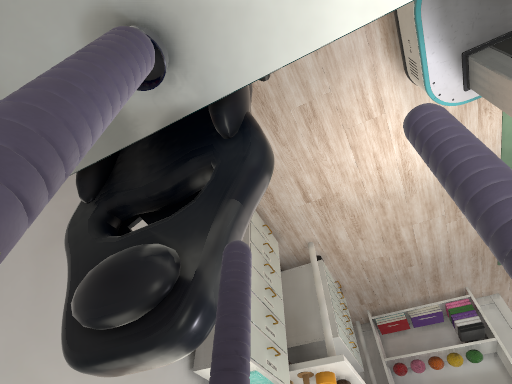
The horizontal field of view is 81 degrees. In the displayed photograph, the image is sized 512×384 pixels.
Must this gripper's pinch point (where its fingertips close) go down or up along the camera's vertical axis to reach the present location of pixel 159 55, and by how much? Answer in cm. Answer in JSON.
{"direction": "up", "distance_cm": 20.4}

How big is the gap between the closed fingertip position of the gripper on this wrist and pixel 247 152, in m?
0.375

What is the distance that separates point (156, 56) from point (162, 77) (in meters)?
0.045

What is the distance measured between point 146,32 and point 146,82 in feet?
0.273

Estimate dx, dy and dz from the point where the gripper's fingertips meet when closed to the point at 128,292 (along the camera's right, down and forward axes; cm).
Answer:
(-17.2, 15.0, 25.4)

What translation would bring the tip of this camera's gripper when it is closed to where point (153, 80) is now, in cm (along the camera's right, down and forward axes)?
(-17.7, -16.9, 36.7)

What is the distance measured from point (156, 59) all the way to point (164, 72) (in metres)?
0.043

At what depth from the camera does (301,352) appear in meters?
1.719

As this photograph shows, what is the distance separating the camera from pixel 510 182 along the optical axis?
0.260 ft

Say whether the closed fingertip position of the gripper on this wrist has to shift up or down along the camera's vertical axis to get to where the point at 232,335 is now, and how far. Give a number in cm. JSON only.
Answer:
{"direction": "down", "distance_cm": 8.1}

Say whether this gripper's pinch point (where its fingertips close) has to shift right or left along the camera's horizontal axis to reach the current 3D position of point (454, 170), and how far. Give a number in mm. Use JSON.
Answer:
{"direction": "right", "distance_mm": 56}

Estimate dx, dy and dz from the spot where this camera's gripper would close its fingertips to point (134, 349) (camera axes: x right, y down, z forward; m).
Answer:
(-0.157, 0.215, 0.237)

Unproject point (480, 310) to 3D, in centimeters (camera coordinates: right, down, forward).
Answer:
(162.1, 85.6, 217.2)

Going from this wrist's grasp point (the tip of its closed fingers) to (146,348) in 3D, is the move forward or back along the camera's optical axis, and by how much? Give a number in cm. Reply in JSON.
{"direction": "forward", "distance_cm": 23.2}

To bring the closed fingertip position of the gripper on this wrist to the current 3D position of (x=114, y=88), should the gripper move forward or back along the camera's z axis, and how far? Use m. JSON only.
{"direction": "back", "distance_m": 0.065}

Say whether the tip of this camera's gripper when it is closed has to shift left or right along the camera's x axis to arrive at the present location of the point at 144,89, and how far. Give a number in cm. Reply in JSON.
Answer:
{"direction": "left", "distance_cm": 18.6}

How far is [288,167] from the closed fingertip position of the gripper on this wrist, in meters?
1.439

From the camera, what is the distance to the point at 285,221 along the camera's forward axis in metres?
1.827

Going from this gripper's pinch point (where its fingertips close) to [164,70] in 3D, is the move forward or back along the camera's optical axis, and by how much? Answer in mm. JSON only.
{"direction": "forward", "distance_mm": 329}

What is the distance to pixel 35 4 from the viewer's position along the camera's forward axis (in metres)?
0.445
